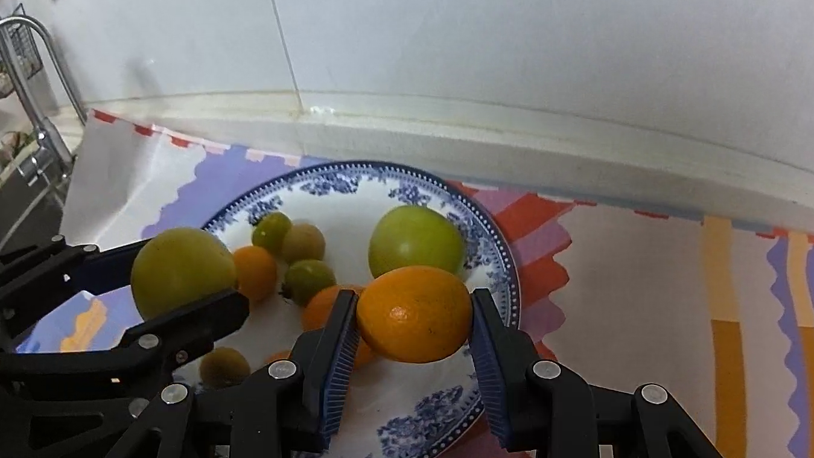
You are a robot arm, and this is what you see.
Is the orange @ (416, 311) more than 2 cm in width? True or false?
true
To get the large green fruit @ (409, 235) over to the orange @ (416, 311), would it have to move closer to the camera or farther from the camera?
closer
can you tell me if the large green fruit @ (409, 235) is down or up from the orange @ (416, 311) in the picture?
up
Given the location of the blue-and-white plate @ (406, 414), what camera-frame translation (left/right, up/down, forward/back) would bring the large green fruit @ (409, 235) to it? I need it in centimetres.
left by 0.1 cm, then down by 7.9 cm, then back by 2.9 cm
